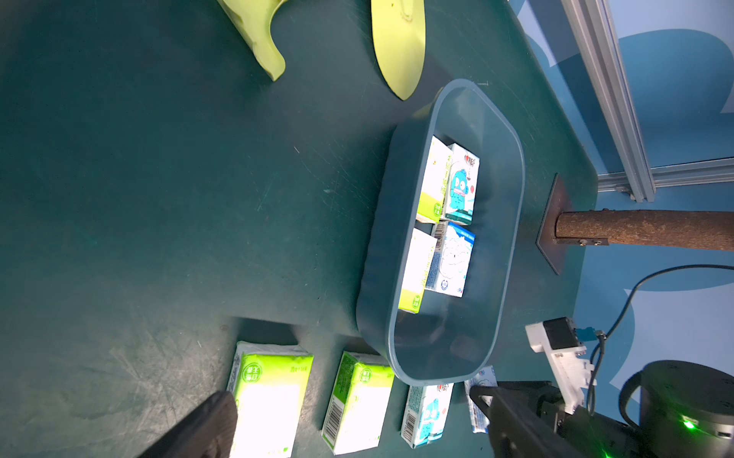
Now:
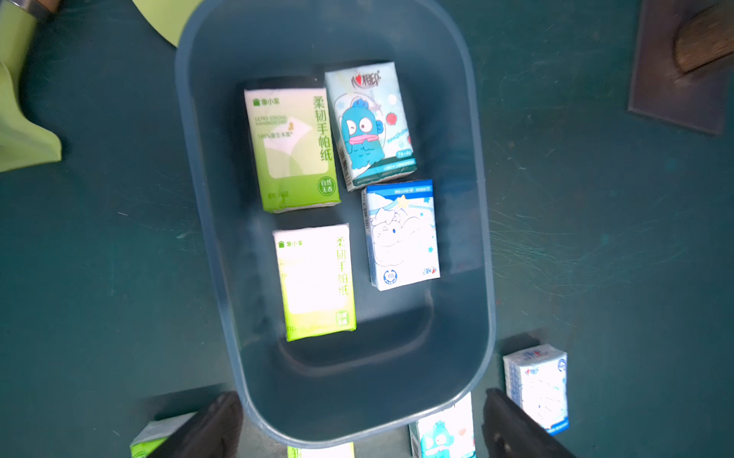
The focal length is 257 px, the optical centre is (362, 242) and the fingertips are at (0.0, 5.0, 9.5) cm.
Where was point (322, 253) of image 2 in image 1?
[424, 252]
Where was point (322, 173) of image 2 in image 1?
[438, 201]
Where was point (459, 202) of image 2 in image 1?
[483, 255]
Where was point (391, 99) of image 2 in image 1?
[474, 178]
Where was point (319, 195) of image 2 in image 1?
[433, 213]
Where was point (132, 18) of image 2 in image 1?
[361, 28]
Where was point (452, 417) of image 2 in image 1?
[442, 398]
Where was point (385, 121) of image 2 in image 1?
[469, 188]
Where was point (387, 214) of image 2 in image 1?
[454, 244]
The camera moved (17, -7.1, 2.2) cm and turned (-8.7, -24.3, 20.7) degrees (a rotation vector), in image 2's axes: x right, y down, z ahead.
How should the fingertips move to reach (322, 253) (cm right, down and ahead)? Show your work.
In image 1: (424, 252)
Lens distortion: small
Without the rotation = (424, 252) rotated by (8.7, 24.3, -20.7) degrees = (552, 160)
Shift in x = 552 − 322 = 230 px
Pixels from centre = 552 − 362 = 190 px
Depth = (focal length × move right − pixels from centre × move ahead) / shift = (257 × 17 − 190 × 2.2) / 230 = (4369 − 418) / 230 = 3951 / 230 = 17.2 cm
Right of the camera = (x − centre x) × depth / focal length = (322 − 362) × 17.2 / 257 = -2.7 cm
Down from the camera = (y − centre y) × depth / focal length = (253 − 242) × 17.2 / 257 = 0.7 cm
From the fingertips = (right, down, depth) − fingertips = (-2.7, 0.7, 17.2) − (0.0, 5.0, 9.5) = (-2.7, -4.3, 7.7) cm
Is that point where the fingertips would close? no
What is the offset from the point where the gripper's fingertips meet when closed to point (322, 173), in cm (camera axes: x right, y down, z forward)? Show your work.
In image 1: (438, 201)
Lens distortion: small
Without the rotation = (438, 201) rotated by (8.7, 24.3, -20.7) degrees = (552, 88)
Shift in x = 552 − 322 = 230 px
Pixels from centre = 552 − 362 = 190 px
Depth = (focal length × move right − pixels from centre × move ahead) / shift = (257 × 17 − 190 × 2.2) / 230 = (4369 − 418) / 230 = 3951 / 230 = 17.2 cm
Right of the camera ≈ -2.7 cm
Down from the camera ≈ -4.3 cm
From the fingertips = (right, down, depth) − fingertips = (-2.7, -4.3, 17.2) − (0.0, 5.0, 9.5) = (-2.7, -9.3, 7.7) cm
Is that point where the fingertips would close? no
